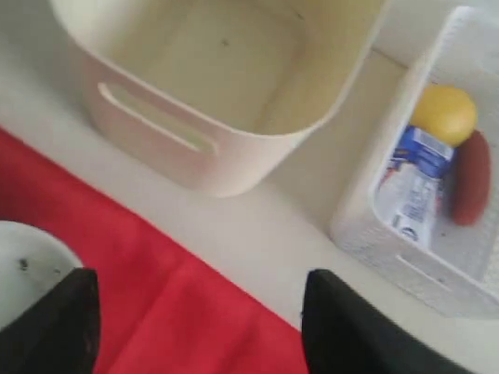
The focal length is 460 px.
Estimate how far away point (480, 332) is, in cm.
37.1
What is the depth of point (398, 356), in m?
0.08
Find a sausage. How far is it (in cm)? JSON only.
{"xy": [471, 197], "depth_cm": 38.5}
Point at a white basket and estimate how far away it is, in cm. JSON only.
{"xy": [213, 69], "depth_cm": 41.8}
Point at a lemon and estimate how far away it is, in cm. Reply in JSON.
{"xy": [446, 113], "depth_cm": 37.3}
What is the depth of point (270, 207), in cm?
38.2
